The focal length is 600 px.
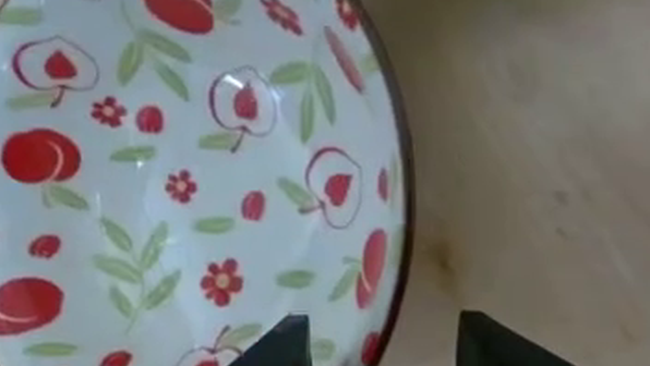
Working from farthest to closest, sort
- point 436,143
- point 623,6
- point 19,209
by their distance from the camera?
point 19,209, point 436,143, point 623,6

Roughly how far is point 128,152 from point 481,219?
0.105 metres

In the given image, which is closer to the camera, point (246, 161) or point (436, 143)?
point (436, 143)

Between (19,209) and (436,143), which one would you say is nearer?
(436,143)

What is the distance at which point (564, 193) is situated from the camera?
0.137m

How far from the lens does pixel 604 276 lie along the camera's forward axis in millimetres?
132

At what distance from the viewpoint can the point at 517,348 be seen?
0.287 feet

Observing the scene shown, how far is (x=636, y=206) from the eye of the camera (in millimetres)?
129

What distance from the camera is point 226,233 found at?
17.6 centimetres

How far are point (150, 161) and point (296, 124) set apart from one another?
0.050 metres

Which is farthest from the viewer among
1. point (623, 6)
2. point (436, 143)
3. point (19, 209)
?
point (19, 209)

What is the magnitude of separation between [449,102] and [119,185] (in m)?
0.101

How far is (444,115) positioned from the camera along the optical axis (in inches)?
5.97

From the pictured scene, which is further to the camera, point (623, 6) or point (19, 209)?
point (19, 209)

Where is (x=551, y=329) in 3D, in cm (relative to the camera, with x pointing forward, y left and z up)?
(13.7, -5.3, -3.4)

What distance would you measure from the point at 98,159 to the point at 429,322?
10.8 centimetres

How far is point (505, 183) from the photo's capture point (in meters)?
0.143

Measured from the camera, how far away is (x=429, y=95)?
15.4cm

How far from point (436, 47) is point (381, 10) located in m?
0.019

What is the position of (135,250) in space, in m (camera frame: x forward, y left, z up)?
(0.183, 0.058, -0.021)

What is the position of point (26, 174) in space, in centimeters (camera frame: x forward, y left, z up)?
(17.4, 8.7, 0.2)

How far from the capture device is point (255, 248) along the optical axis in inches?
6.76

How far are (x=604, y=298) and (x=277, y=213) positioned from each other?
0.282 feet
